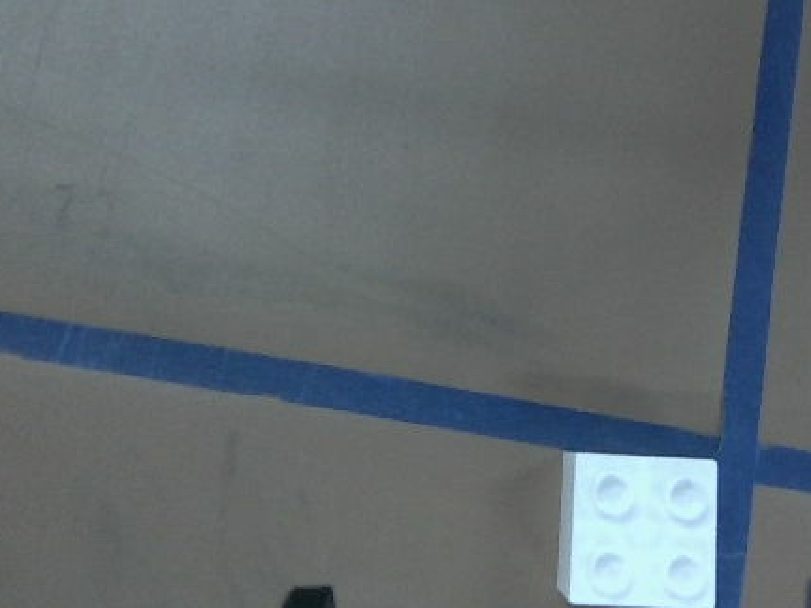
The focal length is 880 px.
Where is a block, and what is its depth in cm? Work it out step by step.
Location: (638, 514)
Edge pixels: (561, 528), (714, 535)
Size in pixels = sqrt((714 - 561)^2 + (535 - 528)^2) = 153 px
Physical size ≈ 3.3 cm
Distance = focal length * physical size / size in pixels = 880 * 3.3 / 153 = 19.0 cm
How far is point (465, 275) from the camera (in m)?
0.215
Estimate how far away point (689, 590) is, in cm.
18.8
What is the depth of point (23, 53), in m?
0.216
